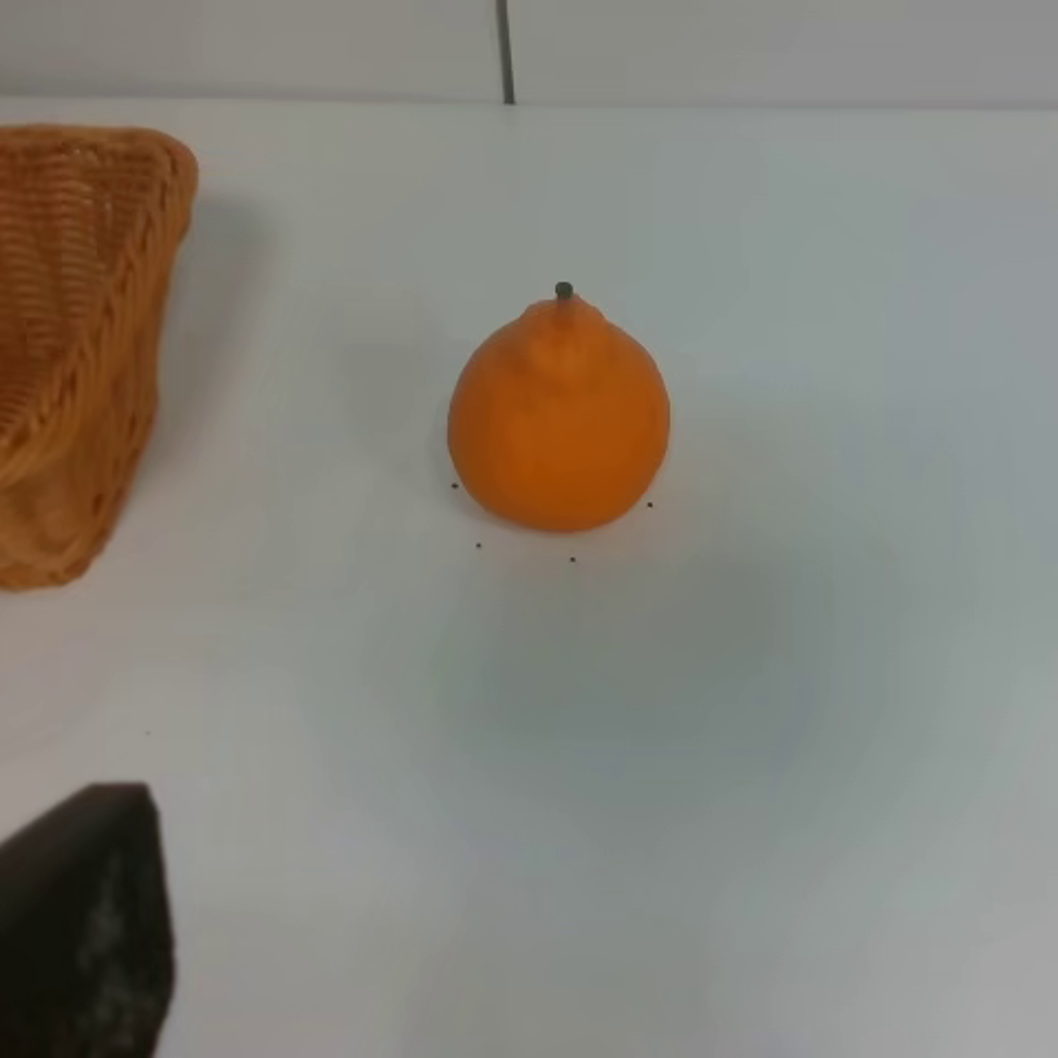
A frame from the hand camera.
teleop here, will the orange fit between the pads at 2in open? no
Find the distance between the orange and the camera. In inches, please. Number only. 17.9
